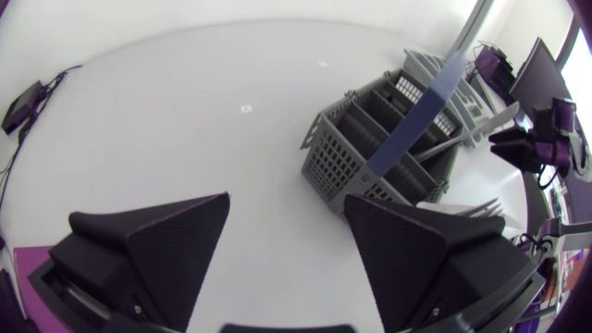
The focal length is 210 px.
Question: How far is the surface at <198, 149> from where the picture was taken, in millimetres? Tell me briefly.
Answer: The surface at <198, 149> is at a depth of 291 millimetres.

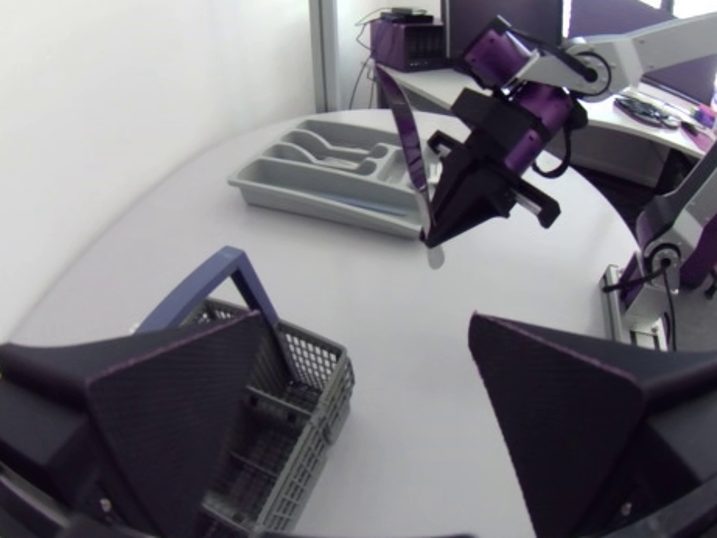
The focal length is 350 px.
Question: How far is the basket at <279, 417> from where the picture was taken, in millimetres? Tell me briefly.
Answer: The basket at <279, 417> is at a depth of 259 millimetres.

